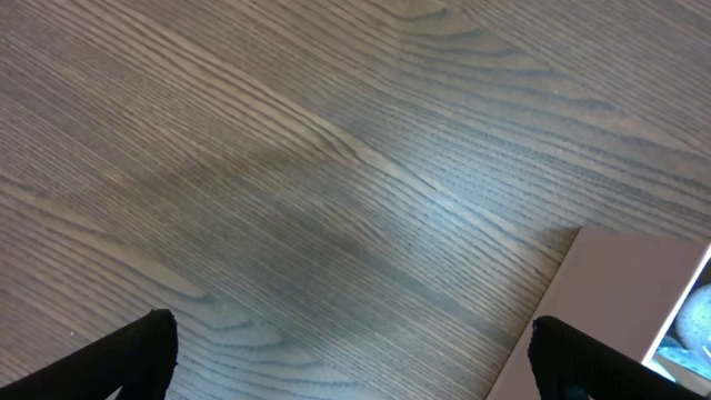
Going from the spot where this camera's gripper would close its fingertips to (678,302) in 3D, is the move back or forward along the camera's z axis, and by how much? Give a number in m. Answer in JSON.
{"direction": "forward", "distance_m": 0.077}

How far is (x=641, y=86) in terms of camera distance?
27.5cm

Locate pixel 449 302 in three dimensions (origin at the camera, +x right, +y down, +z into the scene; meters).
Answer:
(0.071, 0.077, 0.276)

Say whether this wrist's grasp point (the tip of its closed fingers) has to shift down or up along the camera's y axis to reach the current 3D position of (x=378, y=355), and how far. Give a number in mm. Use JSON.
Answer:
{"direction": "down", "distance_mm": 84}

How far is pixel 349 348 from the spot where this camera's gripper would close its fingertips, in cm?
19.8

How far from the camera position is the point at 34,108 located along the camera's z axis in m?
0.28

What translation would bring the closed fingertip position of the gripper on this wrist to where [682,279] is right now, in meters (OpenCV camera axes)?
(0.167, 0.006, 0.087)

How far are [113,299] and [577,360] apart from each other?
0.32 metres

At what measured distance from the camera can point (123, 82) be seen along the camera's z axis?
281 mm

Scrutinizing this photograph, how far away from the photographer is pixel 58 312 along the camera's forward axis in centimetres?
28.1

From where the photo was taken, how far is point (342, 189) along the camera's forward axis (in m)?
0.28

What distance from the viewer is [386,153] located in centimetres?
27.7

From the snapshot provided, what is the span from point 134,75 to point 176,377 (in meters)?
0.24

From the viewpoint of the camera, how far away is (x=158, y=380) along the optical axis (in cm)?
8.7

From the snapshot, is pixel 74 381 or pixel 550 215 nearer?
pixel 74 381

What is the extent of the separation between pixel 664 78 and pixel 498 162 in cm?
14.4

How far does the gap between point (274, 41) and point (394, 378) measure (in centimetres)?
27.6

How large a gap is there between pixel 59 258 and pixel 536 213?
0.37 meters

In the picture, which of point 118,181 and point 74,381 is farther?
point 118,181

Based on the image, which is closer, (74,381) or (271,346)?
(74,381)

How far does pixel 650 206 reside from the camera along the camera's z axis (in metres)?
0.27

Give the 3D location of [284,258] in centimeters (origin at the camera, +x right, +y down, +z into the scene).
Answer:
(-5.6, 4.3, 27.8)

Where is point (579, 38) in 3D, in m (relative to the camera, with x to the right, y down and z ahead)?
(0.172, -0.126, 0.276)

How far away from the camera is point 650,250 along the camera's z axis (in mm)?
216
